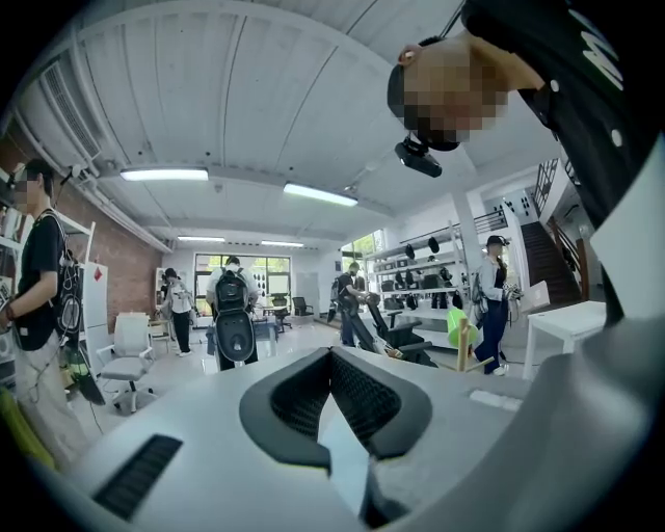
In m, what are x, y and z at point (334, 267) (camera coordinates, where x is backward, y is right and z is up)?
(-6.291, 0.083, 0.009)

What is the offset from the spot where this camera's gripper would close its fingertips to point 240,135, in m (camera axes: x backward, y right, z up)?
(-1.235, -1.066, 1.588)

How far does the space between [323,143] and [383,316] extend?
8.482 feet

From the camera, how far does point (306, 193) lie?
2123mm

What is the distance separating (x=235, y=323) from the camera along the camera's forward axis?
125.5 centimetres

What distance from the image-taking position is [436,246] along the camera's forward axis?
7.080 feet

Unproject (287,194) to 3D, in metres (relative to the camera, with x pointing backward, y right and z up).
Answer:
(-2.709, -0.830, 1.359)

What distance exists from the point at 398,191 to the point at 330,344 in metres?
3.464

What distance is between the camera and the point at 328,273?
616.5 cm

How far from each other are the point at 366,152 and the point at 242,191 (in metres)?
2.140

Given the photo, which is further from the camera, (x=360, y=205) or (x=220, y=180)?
(x=360, y=205)

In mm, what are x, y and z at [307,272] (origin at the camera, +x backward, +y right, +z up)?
(-5804, -931, -186)

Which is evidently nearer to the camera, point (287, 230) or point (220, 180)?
point (220, 180)

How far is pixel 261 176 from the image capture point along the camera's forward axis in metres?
2.006

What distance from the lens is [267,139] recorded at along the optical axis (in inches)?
58.58

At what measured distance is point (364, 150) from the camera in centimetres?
177.5

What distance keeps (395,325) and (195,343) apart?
4.335 metres

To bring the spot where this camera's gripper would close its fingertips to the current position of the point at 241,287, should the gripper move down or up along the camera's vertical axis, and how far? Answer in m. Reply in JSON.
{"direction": "down", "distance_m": 0.138}

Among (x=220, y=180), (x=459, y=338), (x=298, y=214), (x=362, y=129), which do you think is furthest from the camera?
(x=298, y=214)

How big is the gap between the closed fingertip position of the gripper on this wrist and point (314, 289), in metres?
5.853

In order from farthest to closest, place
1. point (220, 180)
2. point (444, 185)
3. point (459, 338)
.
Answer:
point (444, 185) > point (220, 180) > point (459, 338)

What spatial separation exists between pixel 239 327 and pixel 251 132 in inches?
82.45

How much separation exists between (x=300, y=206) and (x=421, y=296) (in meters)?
4.075

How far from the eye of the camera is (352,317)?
4.054ft

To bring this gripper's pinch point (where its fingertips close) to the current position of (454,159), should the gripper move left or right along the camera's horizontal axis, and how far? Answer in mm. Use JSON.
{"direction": "right", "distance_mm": 1875}

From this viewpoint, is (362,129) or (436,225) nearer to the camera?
(362,129)

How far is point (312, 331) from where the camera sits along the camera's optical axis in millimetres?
4337
